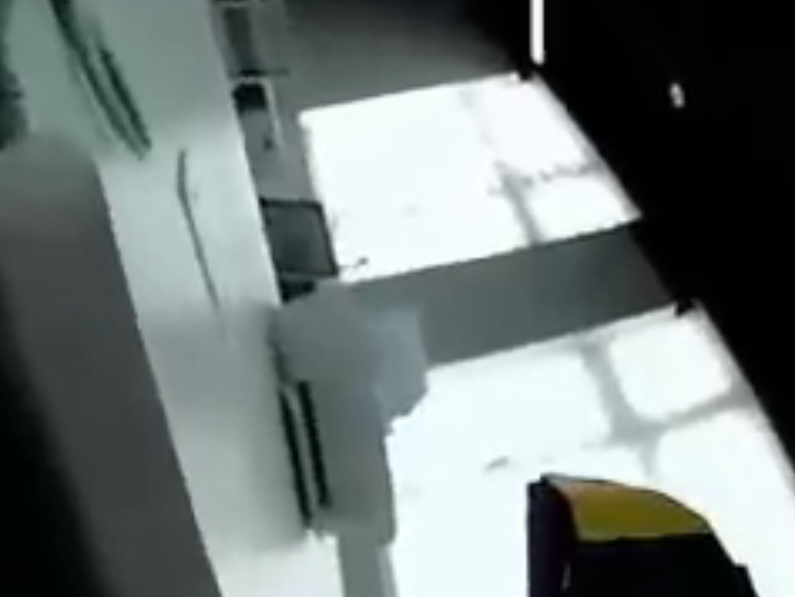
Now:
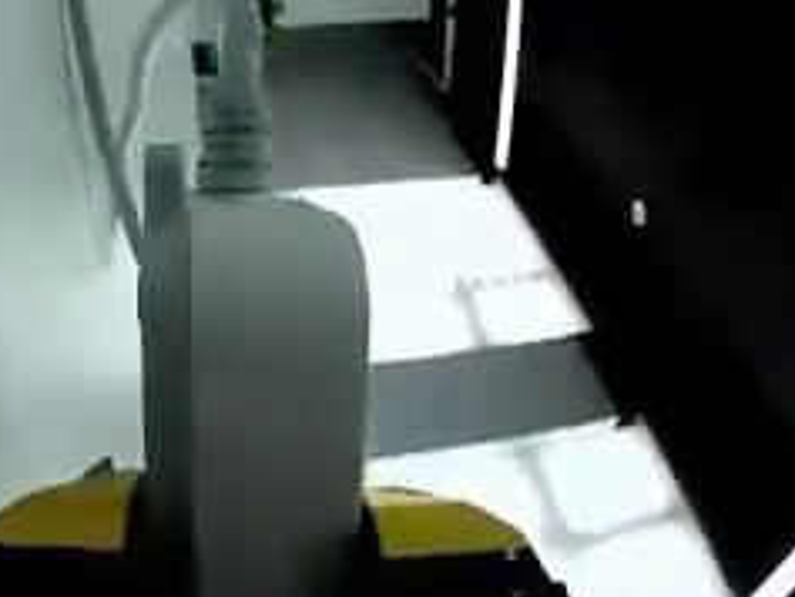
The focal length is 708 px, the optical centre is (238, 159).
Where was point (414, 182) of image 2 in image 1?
[451, 83]
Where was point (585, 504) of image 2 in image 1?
[651, 394]
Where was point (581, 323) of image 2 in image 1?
[631, 212]
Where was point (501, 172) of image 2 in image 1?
[538, 67]
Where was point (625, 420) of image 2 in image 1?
[683, 307]
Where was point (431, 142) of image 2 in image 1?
[469, 40]
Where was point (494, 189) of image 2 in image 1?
[533, 84]
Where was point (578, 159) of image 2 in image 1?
[614, 48]
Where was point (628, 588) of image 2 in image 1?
[697, 478]
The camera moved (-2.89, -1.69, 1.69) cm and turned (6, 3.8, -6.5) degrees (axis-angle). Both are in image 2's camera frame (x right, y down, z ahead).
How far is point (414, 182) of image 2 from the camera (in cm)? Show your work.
In image 1: (451, 83)
Lens distortion: too large to triangulate
Depth by eye: about 501.9 cm
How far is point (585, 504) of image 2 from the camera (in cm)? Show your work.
In image 1: (651, 394)
Lens distortion: too large to triangulate
Depth by eye: about 260.5 cm
